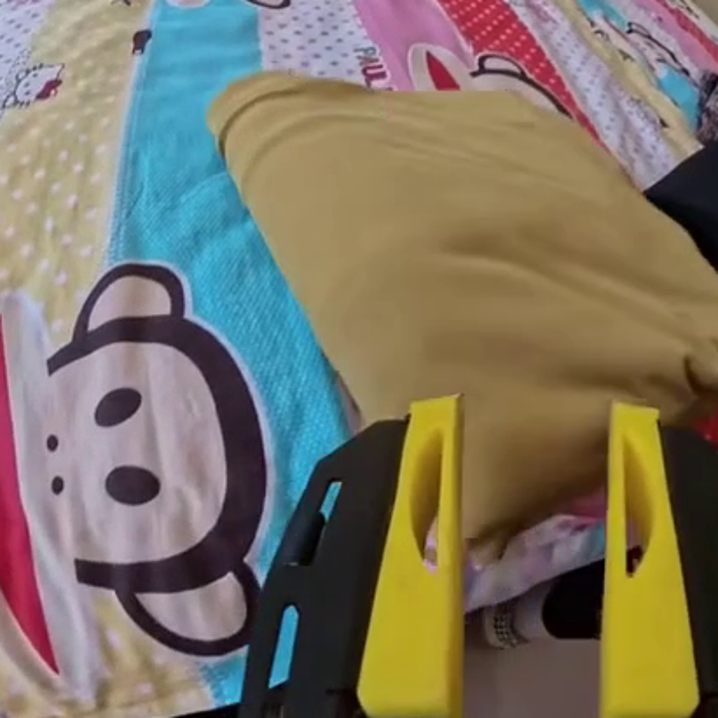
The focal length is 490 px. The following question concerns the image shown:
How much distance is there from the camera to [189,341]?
265 millimetres

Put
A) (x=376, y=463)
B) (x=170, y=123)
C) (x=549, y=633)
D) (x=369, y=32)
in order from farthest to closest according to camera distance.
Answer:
(x=549, y=633)
(x=369, y=32)
(x=170, y=123)
(x=376, y=463)

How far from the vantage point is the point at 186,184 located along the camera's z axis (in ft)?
1.078

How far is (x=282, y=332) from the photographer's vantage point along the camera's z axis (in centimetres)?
27.6

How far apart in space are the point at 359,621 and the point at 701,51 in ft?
3.857

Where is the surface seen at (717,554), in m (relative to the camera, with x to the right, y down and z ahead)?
(0.058, 0.033, 0.063)

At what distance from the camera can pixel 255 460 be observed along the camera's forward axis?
23.7 centimetres

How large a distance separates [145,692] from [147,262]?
0.224 meters

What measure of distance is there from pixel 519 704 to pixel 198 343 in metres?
0.827

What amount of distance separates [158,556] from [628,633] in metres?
0.208

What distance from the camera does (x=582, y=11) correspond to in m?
0.681

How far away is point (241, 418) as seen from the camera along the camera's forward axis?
0.246 metres

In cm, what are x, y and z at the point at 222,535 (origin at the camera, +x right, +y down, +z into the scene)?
(-6.6, 7.7, 22.0)

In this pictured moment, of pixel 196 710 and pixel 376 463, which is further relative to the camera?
pixel 196 710

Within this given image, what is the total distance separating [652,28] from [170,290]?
999 millimetres

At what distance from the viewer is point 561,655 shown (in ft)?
2.440

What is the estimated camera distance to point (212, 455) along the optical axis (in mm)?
235

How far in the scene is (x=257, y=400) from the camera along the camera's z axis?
25.1 cm

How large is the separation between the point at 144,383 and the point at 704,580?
9.86 inches

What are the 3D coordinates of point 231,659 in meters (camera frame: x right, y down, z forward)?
(-0.070, 0.136, 0.212)

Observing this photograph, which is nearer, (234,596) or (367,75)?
(234,596)

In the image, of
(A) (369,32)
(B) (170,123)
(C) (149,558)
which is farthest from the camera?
(A) (369,32)

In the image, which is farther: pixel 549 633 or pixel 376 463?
pixel 549 633
